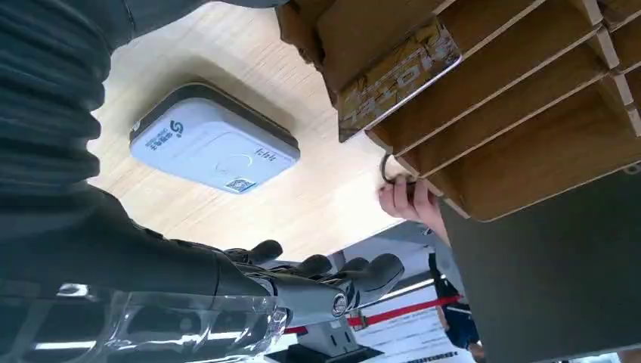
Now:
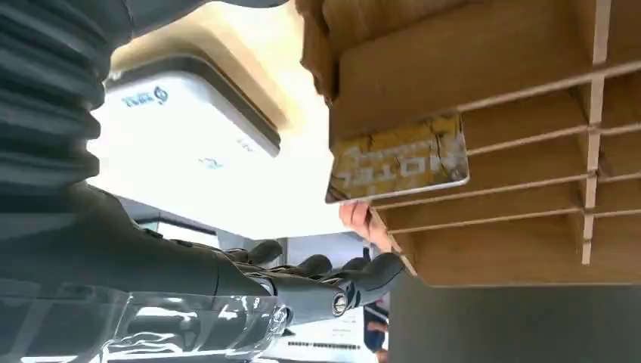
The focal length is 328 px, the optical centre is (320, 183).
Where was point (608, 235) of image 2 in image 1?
out of view
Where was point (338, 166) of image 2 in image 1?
[343, 112]
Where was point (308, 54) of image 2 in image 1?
[285, 29]
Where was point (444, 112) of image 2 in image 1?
[422, 21]
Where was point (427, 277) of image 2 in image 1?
[480, 214]
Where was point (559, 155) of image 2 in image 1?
[559, 26]
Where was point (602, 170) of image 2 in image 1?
[609, 19]
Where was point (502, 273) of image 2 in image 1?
[555, 180]
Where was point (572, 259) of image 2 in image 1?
[625, 138]
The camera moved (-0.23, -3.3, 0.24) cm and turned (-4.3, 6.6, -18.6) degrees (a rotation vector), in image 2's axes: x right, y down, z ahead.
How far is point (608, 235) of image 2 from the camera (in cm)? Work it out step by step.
Match in image 1: out of view, so can't triangulate
Estimated depth ~ 19.2 cm
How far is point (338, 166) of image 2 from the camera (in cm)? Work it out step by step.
Match in image 1: (343, 112)
Lens distortion: small
With the camera's turn undone = (343, 112) rotated by (4.3, -6.6, 18.6) degrees = (332, 92)
Disparity in y = 92 - 166 = -74 px
Pixels from centre = 92 - 183 = -91 px
Depth = (focal length * move down - pixels from centre * move ahead) / disparity = (328 * (-3.3) - (-91) * 0.24) / (-74) = (-1082.4 - (-21.84)) / (-74) = -1060.56 / (-74) = 14.3 cm
